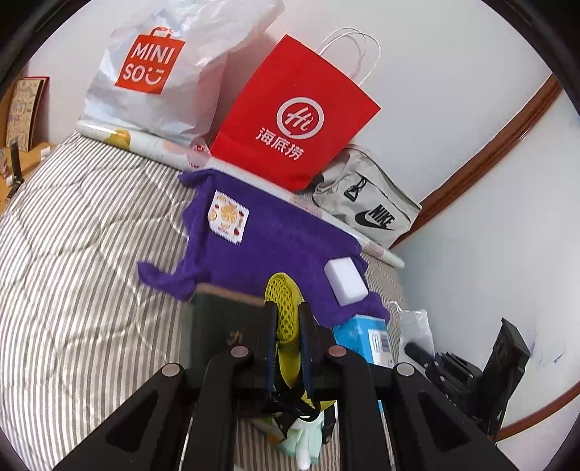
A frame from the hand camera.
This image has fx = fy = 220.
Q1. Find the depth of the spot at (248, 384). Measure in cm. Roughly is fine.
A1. 6 cm

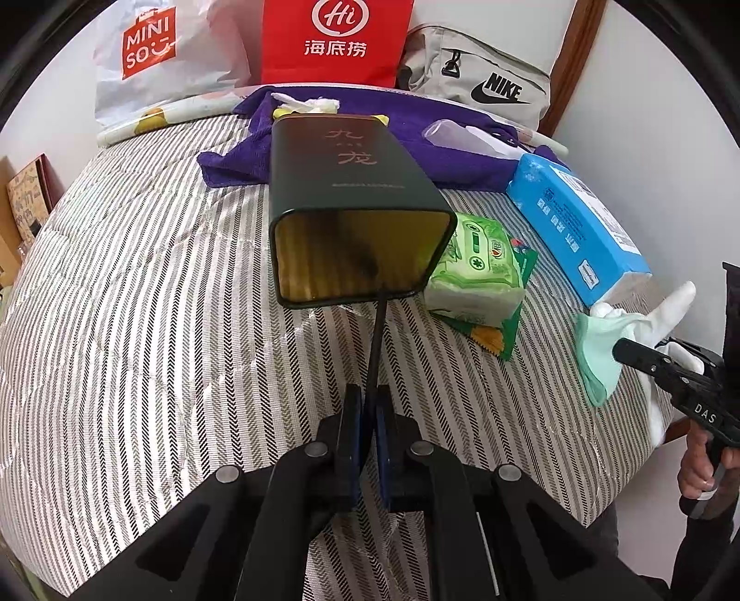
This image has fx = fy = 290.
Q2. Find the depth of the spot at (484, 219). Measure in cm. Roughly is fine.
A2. 18 cm

